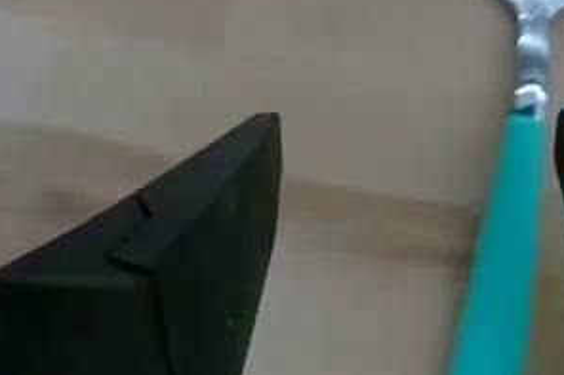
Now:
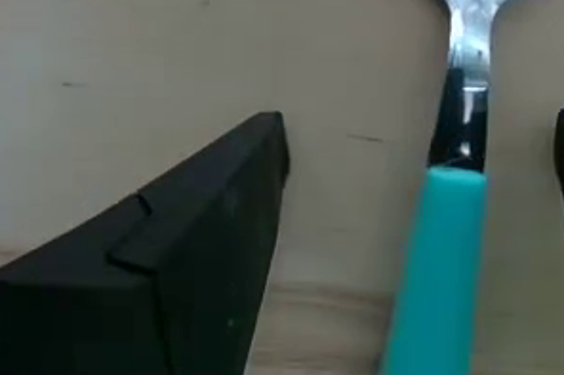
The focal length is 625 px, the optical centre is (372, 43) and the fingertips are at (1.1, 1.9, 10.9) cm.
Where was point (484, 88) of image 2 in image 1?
[541, 73]
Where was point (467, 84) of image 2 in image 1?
[528, 70]
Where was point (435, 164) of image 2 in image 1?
[512, 114]
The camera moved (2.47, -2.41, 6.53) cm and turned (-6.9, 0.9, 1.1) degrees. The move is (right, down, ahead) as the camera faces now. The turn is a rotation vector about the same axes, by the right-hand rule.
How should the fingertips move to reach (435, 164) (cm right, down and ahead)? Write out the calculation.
Same point in image 1: (512, 114)
Lens distortion: small
Corrected for the turn = (512, 114) rotated by (6.9, -0.9, -1.1) degrees = (501, 36)
Disparity in y = 36 − 164 = -128 px
Pixels from centre = 36 − 43 = -7 px
Depth = (focal length × move down − pixels from centre × move ahead) ÷ disparity = (625 × (-2.41) − (-7) × 6.53) ÷ (-128) = (-1506.25 − (-45.71)) ÷ (-128) = -1460.54 ÷ (-128) = 11.4 cm
Right of the camera = (x − centre x) × depth ÷ focal length = (435 − 372) × 11.4 ÷ 625 = 1.1 cm
Down from the camera = (y − centre y) × depth ÷ focal length = (164 − 43) × 11.4 ÷ 625 = 2.2 cm
From the fingertips = (right, down, depth) − fingertips = (1.1, 2.2, 11.4) − (1.1, 1.9, 10.9) = (0.0, 0.3, 0.5) cm
Between the fingers? yes
